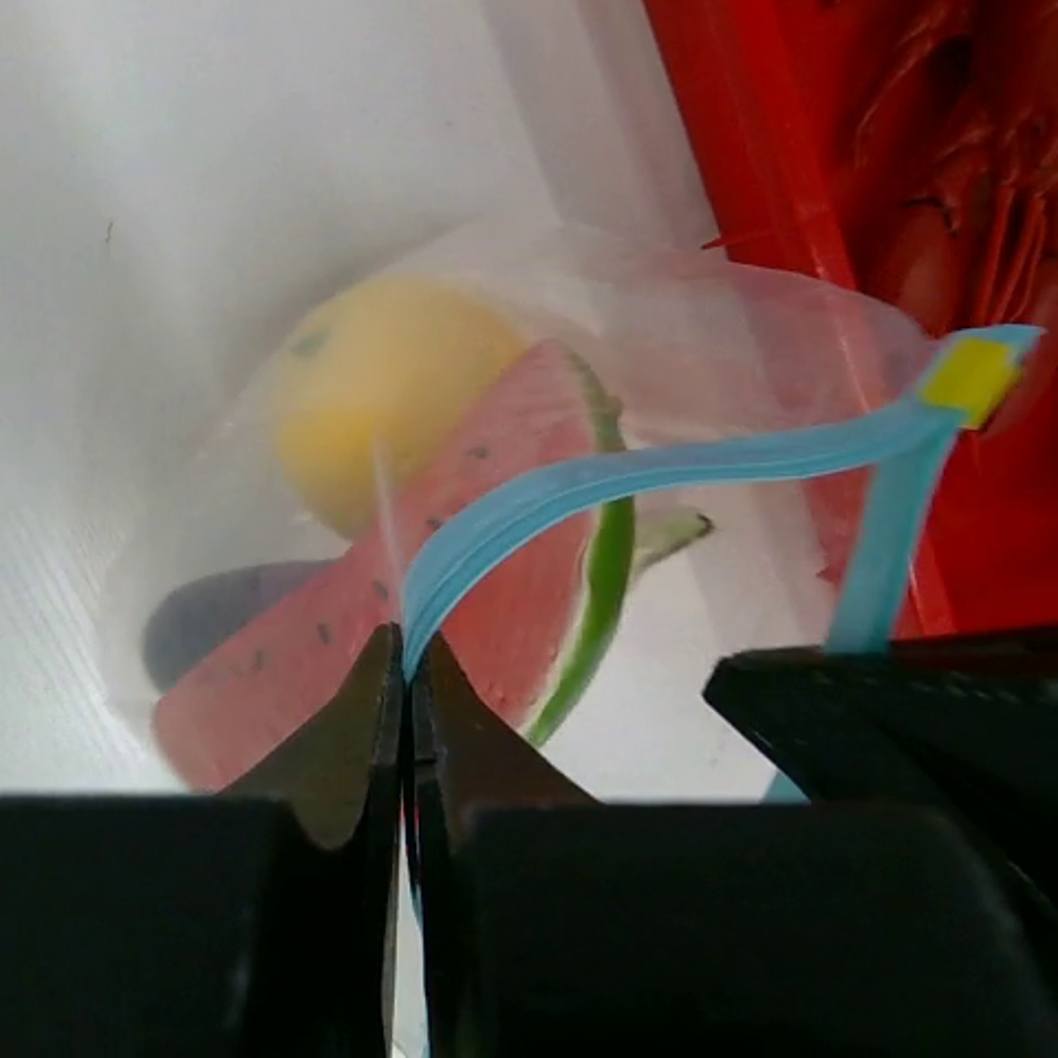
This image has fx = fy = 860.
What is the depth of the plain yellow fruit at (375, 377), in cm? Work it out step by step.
Actual size ≈ 9.3 cm
Edge pixels: (287, 478), (453, 289)
Size in pixels = √((453 - 287)² + (478 - 289)²) = 252 px
Distance from the camera = focal length × actual size / size in pixels = 860 × 9.3 / 252 = 31.7 cm
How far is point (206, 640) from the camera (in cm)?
32.4
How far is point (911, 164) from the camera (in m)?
0.329
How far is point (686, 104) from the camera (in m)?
0.313
